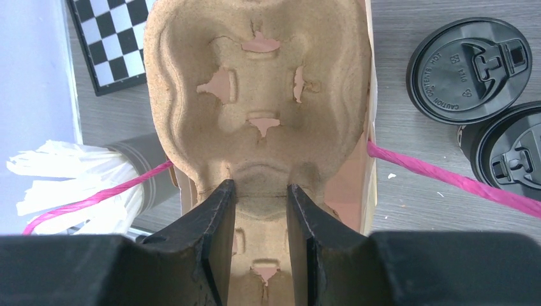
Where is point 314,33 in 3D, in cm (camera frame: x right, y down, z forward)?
(2.3, -6.1, 13.6)

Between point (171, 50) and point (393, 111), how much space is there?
0.316 metres

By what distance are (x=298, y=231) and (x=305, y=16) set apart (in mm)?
99

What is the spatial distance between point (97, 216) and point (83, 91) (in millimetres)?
354

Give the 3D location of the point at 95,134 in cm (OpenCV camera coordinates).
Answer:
(-34.3, -4.5, 54.7)

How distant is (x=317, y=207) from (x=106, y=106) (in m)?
0.539

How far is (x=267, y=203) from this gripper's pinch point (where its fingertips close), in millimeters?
11

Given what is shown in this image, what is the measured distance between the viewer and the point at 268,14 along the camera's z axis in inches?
5.14

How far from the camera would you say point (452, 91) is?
0.236 meters

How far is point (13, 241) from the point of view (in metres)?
0.034

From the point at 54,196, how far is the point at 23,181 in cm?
32.8

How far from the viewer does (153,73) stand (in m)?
0.125

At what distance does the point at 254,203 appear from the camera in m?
0.156

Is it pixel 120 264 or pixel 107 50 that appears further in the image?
pixel 107 50

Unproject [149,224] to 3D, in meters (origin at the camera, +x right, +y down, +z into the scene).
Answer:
(-0.239, 0.137, 0.558)

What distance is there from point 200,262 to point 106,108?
21.58 inches

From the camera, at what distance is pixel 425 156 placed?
14.19 inches

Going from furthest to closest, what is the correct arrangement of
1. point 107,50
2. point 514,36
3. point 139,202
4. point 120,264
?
1. point 107,50
2. point 139,202
3. point 514,36
4. point 120,264

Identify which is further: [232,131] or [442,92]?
[442,92]

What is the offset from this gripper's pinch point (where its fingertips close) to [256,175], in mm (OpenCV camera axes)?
(-3, -7, 3)

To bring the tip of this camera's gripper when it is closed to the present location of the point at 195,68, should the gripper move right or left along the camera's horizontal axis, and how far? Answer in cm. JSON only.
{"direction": "left", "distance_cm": 3.3}

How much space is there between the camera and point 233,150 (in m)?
0.158

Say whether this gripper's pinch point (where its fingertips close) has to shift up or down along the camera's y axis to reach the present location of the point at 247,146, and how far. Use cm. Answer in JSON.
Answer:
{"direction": "up", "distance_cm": 2.4}

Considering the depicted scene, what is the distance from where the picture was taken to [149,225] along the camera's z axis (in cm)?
56.0

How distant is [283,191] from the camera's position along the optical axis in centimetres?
15.5

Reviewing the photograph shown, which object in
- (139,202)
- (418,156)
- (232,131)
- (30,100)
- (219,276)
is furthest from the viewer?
(30,100)
